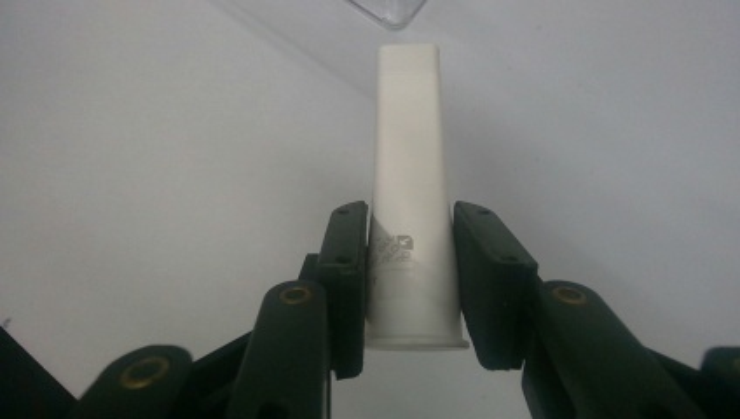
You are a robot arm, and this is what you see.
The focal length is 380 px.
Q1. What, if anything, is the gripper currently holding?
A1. A white, tube-like object

Q2. Estimate the camera's range to the spot @ x=412, y=173. Tell me briefly.
A2. Depth: 0.102m.

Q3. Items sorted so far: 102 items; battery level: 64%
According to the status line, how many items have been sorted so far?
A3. 102 items

Q4. How far back from the lens is the spot at pixel x=137, y=77? Tell me briefly.
A4. It's 0.216m away.

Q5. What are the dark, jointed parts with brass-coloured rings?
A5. They are the fingers and linkages of the gripper.

Q6. Please tell me the depth of the spot at pixel x=95, y=170 as seen from the camera. Tell me briefly.
A6. Around 0.208m.

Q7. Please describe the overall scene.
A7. A dark gripper holds a long white object with small grey printed markings between its two jaws. The background is a plain, pale surface. The rounded corner of a clear item is partly visible at the top edge.

